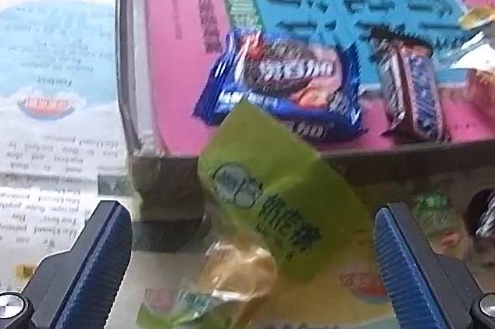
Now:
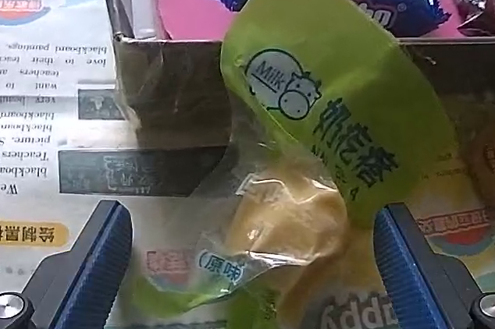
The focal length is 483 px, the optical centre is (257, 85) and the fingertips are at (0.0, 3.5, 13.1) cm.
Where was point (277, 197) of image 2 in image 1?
[231, 257]
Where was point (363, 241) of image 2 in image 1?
[299, 288]
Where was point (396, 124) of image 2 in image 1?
[319, 210]
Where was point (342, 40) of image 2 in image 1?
[279, 157]
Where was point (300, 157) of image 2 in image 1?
[248, 232]
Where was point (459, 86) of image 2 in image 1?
[384, 177]
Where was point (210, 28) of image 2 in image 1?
[193, 135]
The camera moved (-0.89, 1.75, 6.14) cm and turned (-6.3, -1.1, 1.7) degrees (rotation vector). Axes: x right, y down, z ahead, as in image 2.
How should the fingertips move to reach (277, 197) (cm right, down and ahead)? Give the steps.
Match in image 1: (231, 257)
Lens distortion: small
Without the rotation = (231, 257) rotated by (6.3, 1.1, -1.7) degrees = (245, 200)
Parallax in x = 245 − 277 = -32 px
Pixels from centre = 245 − 257 = -12 px
Depth = (focal length × move right − pixels from centre × move ahead) ÷ parallax = (483 × (-0.89) − (-12) × 6.14) ÷ (-32) = (-429.87 − (-73.68)) ÷ (-32) = -356.19 ÷ (-32) = 11.1 cm
Right of the camera = (x − centre x) × depth ÷ focal length = (277 − 257) × 11.1 ÷ 483 = 0.5 cm
Down from the camera = (y − centre y) × depth ÷ focal length = (197 − 85) × 11.1 ÷ 483 = 2.6 cm
Offset = (right, down, depth) − fingertips = (0.5, 2.6, 11.1) − (0.0, 3.5, 13.1) = (0.5, -0.9, -2.0) cm
If I closed now, would that point be between the fingertips? maybe
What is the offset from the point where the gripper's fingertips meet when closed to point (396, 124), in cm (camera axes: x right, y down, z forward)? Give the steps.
Match in image 1: (319, 210)
Lens distortion: small
Without the rotation = (319, 210) rotated by (6.3, 1.1, -1.7) degrees = (330, 153)
Parallax in x = 330 − 396 = -66 px
Pixels from centre = 330 − 257 = 73 px
Depth = (focal length × move right − pixels from centre × move ahead) ÷ parallax = (483 × (-0.89) − 73 × 6.14) ÷ (-66) = (-429.87 − 448.22) ÷ (-66) = -878.09 ÷ (-66) = 13.3 cm
Right of the camera = (x − centre x) × depth ÷ focal length = (396 − 257) × 13.3 ÷ 483 = 3.8 cm
Down from the camera = (y − centre y) × depth ÷ focal length = (124 − 85) × 13.3 ÷ 483 = 1.1 cm
Offset = (right, down, depth) − fingertips = (3.8, 1.1, 13.3) − (0.0, 3.5, 13.1) = (3.8, -2.4, 0.2) cm
If I closed now, would that point be between the fingertips? no
